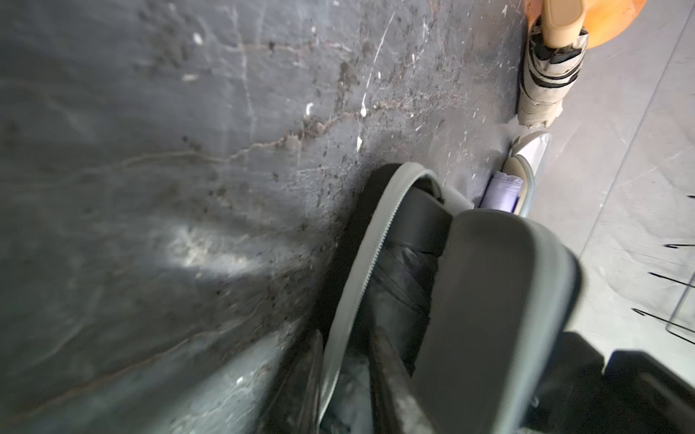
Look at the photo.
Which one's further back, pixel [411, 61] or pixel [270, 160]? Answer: Pixel [411, 61]
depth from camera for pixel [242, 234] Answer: 7.4 centimeters
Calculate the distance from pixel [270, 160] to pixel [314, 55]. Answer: 3.2 centimeters
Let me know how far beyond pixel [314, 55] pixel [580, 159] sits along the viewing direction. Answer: 49.8 centimeters
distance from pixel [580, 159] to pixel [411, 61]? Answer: 69.4 centimeters
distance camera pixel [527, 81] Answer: 28.5 centimeters
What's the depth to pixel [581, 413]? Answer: 13.0 centimeters
